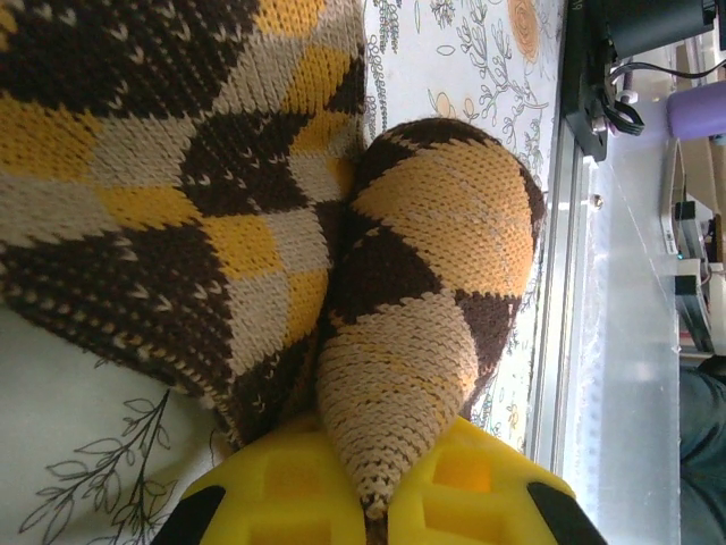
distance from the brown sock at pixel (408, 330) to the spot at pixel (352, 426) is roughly 0.7 inches
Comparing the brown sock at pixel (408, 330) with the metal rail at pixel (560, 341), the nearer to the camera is the brown sock.
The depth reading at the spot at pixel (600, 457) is 11.8 inches.
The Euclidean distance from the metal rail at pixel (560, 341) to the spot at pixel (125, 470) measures 9.0 inches.
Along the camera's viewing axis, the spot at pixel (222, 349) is 2.4 inches out.
